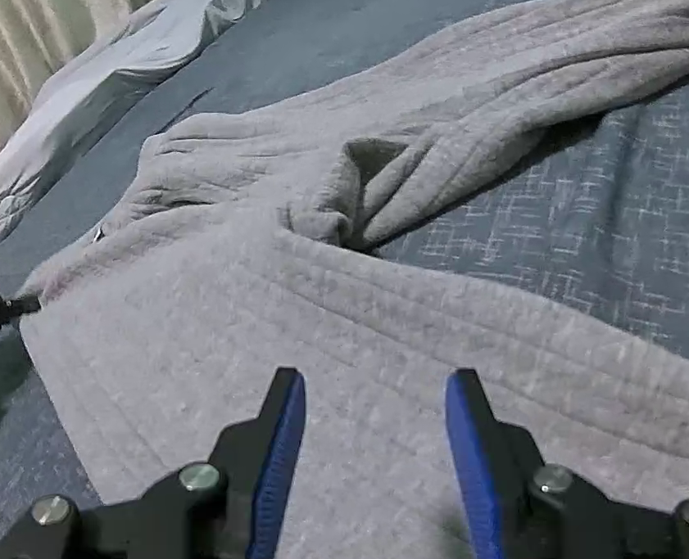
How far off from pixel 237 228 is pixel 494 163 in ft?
0.527

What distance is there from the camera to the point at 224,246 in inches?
12.15

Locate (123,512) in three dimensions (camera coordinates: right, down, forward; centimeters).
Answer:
(-3.9, 4.1, 7.6)

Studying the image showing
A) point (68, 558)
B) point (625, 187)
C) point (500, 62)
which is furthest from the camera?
point (500, 62)

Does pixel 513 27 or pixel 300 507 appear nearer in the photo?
pixel 300 507

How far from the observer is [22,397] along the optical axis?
1.278ft

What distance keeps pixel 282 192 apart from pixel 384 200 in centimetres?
6.6

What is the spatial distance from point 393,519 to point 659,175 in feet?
0.667

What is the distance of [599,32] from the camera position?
0.835 ft

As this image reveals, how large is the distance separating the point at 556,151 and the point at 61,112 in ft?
3.305

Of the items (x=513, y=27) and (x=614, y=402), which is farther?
(x=513, y=27)

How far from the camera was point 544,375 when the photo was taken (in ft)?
0.533

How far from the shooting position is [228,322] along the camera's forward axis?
273 mm

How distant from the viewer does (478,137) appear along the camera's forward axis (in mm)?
266

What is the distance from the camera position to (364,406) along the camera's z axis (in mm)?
200

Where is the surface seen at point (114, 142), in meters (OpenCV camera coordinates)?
(-0.444, -0.256, 0.870)

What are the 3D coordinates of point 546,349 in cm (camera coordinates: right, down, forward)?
(6.9, 2.5, 16.3)

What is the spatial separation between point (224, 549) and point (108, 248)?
38.8 cm

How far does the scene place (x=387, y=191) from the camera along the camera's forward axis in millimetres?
292

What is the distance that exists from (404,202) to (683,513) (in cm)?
23.7

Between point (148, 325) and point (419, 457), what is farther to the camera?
point (148, 325)

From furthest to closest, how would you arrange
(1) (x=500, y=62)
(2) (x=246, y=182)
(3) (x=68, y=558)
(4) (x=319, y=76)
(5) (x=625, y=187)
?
(4) (x=319, y=76), (2) (x=246, y=182), (1) (x=500, y=62), (5) (x=625, y=187), (3) (x=68, y=558)

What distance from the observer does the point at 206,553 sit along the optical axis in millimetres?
69
